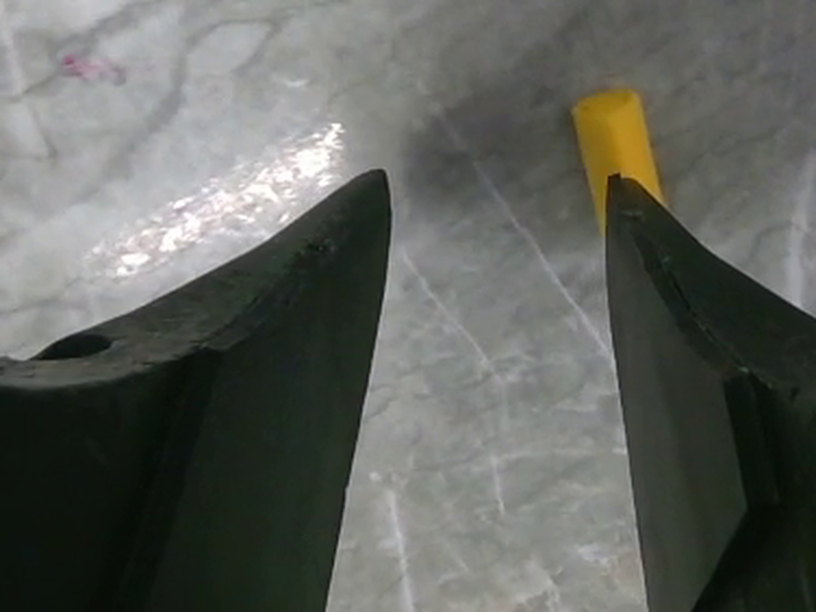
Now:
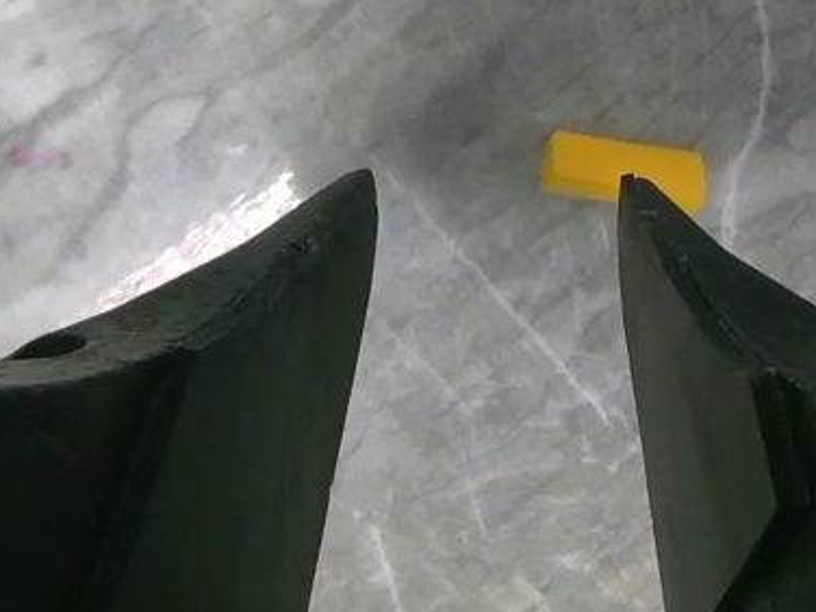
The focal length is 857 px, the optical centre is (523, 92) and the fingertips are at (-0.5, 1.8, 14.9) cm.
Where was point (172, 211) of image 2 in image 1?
[223, 140]
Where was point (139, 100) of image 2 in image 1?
[202, 21]
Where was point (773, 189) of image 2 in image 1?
out of view
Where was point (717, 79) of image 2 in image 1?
[808, 64]
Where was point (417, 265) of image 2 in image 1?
[468, 226]
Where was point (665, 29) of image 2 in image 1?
[759, 4]
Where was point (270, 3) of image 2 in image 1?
out of view
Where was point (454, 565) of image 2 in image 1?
[468, 541]
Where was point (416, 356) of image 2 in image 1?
[455, 321]
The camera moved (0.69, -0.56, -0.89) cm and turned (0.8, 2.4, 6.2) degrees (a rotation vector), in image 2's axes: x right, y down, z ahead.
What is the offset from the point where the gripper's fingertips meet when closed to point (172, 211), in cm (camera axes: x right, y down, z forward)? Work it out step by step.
Same point in image 1: (223, 140)
Lens distortion: small
Without the rotation = (223, 140) rotated by (-0.8, -2.4, -6.2) degrees = (190, 187)
Parallax in y = 187 - 211 = -24 px
Pixels from centre = 187 - 92 = 95 px
Depth = (focal length * move down - pixels from centre * move ahead) / parallax = (857 * (-0.56) - 95 * (-0.89)) / (-24) = (-479.92 - (-84.55)) / (-24) = -395.37 / (-24) = 16.5 cm
Right of the camera = (x - centre x) * depth / focal length = (172 - 523) * 16.5 / 857 = -6.8 cm
Down from the camera = (y - centre y) * depth / focal length = (211 - 92) * 16.5 / 857 = 2.3 cm
Offset = (right, down, depth) - fingertips = (-6.8, 2.3, 16.5) - (-0.5, 1.8, 14.9) = (-6.3, 0.5, 1.6) cm
Would the fingertips close on that exact spot? no
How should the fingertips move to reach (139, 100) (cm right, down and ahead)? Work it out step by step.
Same point in image 1: (202, 21)
Lens distortion: small
Without the rotation = (202, 21) rotated by (-0.8, -2.4, -6.2) degrees = (155, 70)
Parallax in y = 70 - 100 = -30 px
Pixels from centre = 70 - 92 = -22 px
Depth = (focal length * move down - pixels from centre * move ahead) / parallax = (857 * (-0.56) - (-22) * (-0.89)) / (-30) = (-479.92 - 19.58) / (-30) = -499.5 / (-30) = 16.6 cm
Right of the camera = (x - centre x) * depth / focal length = (139 - 523) * 16.6 / 857 = -7.4 cm
Down from the camera = (y - centre y) * depth / focal length = (100 - 92) * 16.6 / 857 = 0.2 cm
Offset = (right, down, depth) - fingertips = (-7.4, 0.2, 16.6) - (-0.5, 1.8, 14.9) = (-6.9, -1.6, 1.7) cm
Would the fingertips close on that exact spot? no
